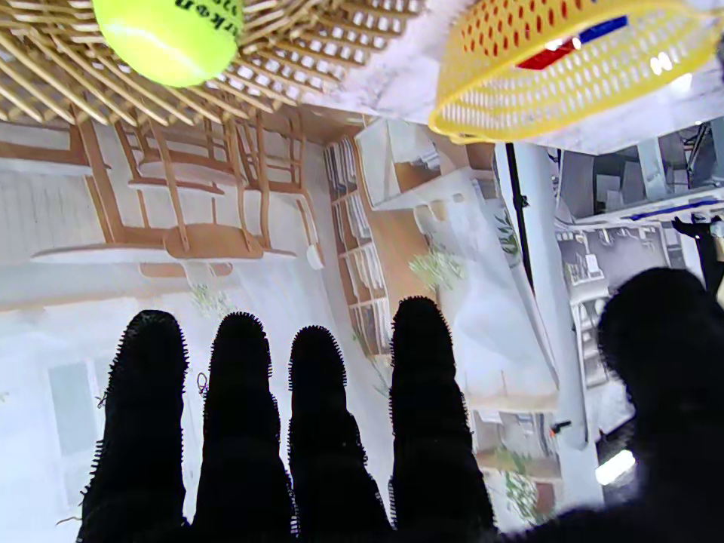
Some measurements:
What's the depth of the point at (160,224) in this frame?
about 55.6 centimetres
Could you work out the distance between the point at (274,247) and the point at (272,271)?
about 4.8 centimetres
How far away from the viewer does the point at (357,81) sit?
about 37.4 centimetres
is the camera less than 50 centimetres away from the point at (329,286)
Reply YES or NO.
NO
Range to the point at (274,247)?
about 72.7 centimetres
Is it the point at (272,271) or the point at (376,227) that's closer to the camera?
the point at (272,271)
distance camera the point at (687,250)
about 346.9 centimetres
